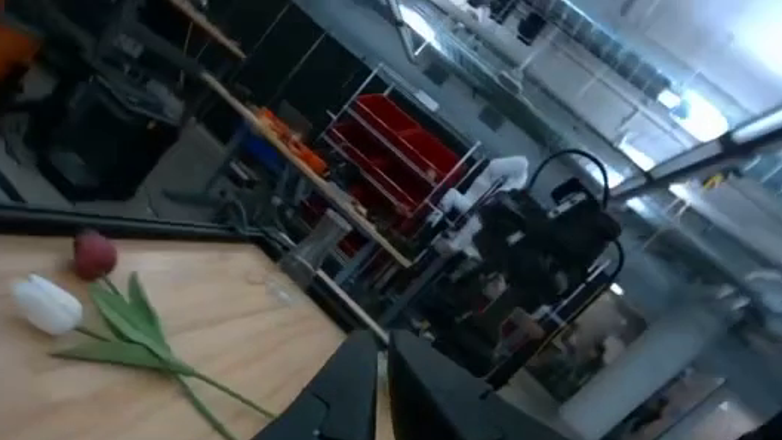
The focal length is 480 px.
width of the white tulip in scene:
0.028 m
